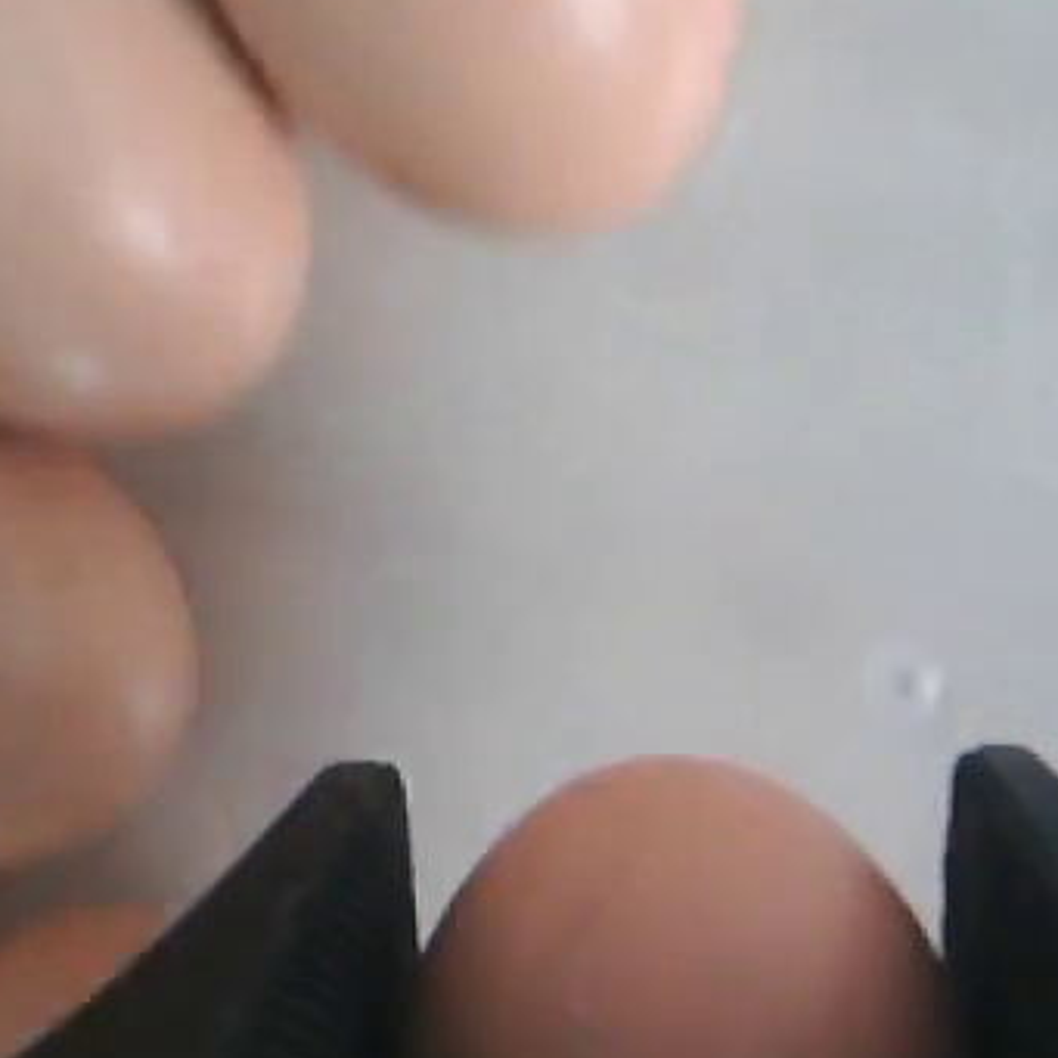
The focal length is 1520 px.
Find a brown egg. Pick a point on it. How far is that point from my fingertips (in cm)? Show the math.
Where the fingertips would meet: pixel (675, 872), depth ≈ 12.0 cm
Brown egg: pixel (684, 1040), depth ≈ 9.3 cm
Forward = object depth − fingertip depth = 9.3 − 12.0 = -2.7 cm
Right of the fingertips ≈ 0.0 cm
Down from the fingertips ≈ 0.2 cm
Total distance = √(forward² + right² + down²) = √((-2.7)² + 0.0² + 0.2²) = 2.7 cm
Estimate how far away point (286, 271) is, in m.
0.138
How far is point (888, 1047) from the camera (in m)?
0.096
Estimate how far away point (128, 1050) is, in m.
0.079
